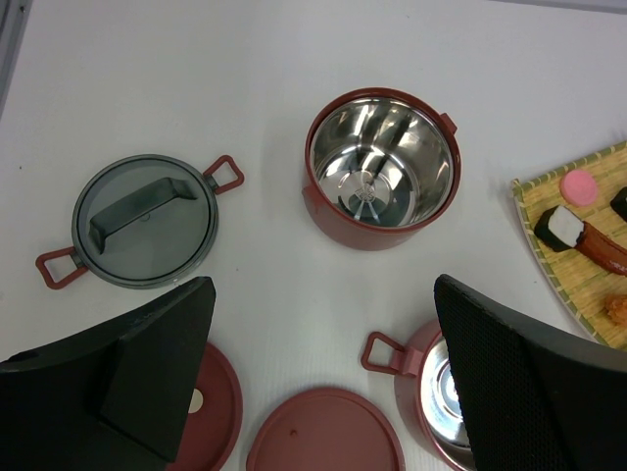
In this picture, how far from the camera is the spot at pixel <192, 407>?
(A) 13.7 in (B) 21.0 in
(A)

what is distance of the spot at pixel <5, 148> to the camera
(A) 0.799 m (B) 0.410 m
(B)

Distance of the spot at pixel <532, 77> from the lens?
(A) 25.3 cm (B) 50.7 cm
(B)

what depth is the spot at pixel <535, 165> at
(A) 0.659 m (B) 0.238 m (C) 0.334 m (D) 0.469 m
(D)

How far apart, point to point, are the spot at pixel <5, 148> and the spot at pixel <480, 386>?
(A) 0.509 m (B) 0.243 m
(A)

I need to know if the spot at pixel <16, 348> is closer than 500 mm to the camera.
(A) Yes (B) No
(A)

